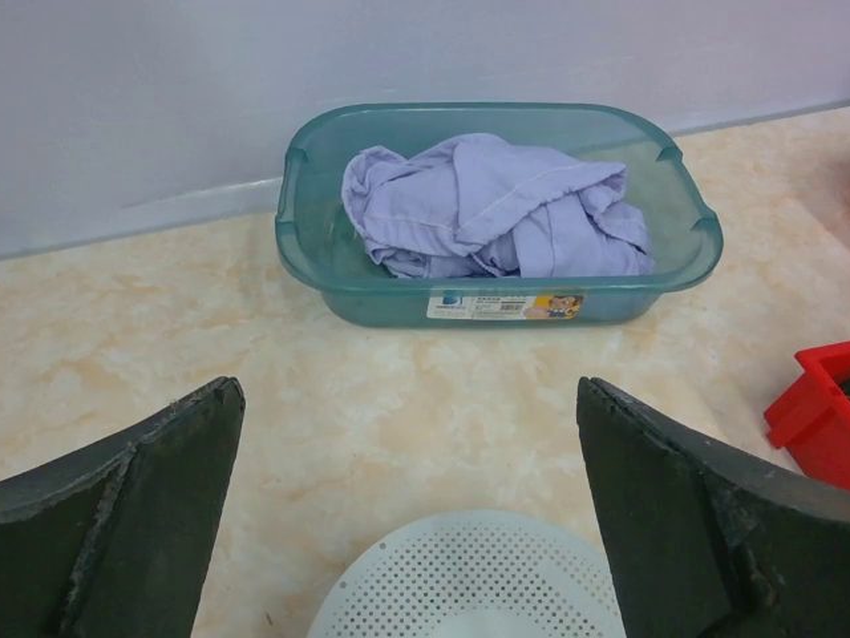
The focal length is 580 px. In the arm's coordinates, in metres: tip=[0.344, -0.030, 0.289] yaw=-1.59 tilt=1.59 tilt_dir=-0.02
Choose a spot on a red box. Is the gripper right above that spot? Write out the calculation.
Red box: at (834, 444)
Going straight down, the gripper lands at: (414, 611)
Gap right in the picture ≈ 0.288 m
Gap up in the picture ≈ 0.108 m
Picture right, in the arm's axes = (cos(yaw), sin(yaw)) = (cos(-1.59), sin(-1.59)) = (-0.019, -1.000)
Picture up, in the arm's axes = (-sin(yaw), cos(yaw)) = (1.000, -0.019)
Move = gap right · picture right + gap up · picture up = 0.288 · (-0.019, -1.000) + 0.108 · (1.000, -0.019) = (0.103, -0.290) m
Goal = tip + move = (0.344, -0.030) + (0.103, -0.290) = (0.447, -0.320) m
Length of the move = √(0.103² + (-0.290)²) = 0.308 m
Lined up (within 0.02 m)? 0.308 ≥ 0.02, so no
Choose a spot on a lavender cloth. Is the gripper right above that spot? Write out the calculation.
Lavender cloth: at (482, 209)
Going straight down, the gripper lands at: (414, 611)
Gap right in the picture ≈ 0.061 m
Gap up in the picture ≈ 0.304 m
Picture right, in the arm's axes = (cos(yaw), sin(yaw)) = (cos(-1.59), sin(-1.59)) = (-0.019, -1.000)
Picture up, in the arm's axes = (-sin(yaw), cos(yaw)) = (1.000, -0.019)
Move = gap right · picture right + gap up · picture up = 0.061 · (-0.019, -1.000) + 0.304 · (1.000, -0.019) = (0.303, -0.067) m
Goal = tip + move = (0.344, -0.030) + (0.303, -0.067) = (0.647, -0.097) m
Length of the move = √(0.303² + (-0.067)²) = 0.310 m
Lined up (within 0.02 m)? 0.310 ≥ 0.02, so no
